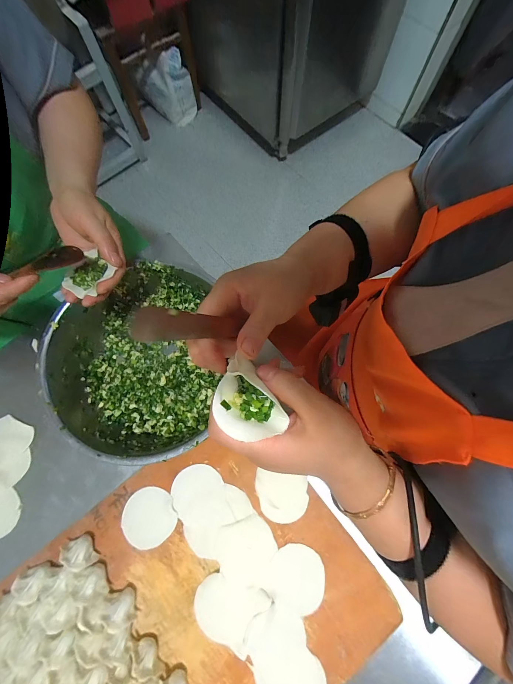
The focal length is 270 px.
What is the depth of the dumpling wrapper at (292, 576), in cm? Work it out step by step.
Edges: (302, 544), (302, 617)
Physical size ≈ 9.7 cm
Size in pixels = 617 - 544 = 73 px
Depth = focal length · physical size / size in pixels = 270 · 9.7 / 73 = 35.9 cm
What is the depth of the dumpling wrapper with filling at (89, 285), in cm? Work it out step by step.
Edges: (96, 249), (65, 290)
Physical size ≈ 6.1 cm
Size in pixels = √((96 - 65)² + (290 - 249)²) = 51 px
Depth = focal length · physical size / size in pixels = 270 · 6.1 / 51 = 32.3 cm
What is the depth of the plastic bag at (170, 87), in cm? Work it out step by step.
Edges: (158, 54), (189, 124)
Physical size ≈ 36.0 cm
Size in pixels = √((189 - 158)² + (124 - 54)²) = 77 px
Depth = focal length · physical size / size in pixels = 270 · 36.0 / 77 = 126.2 cm
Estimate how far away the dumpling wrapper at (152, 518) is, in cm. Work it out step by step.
Edges: (149, 486), (149, 550)
Physical size ≈ 9.0 cm
Size in pixels = 550 - 486 = 64 px
Depth = focal length · physical size / size in pixels = 270 · 9.0 / 64 = 38.0 cm
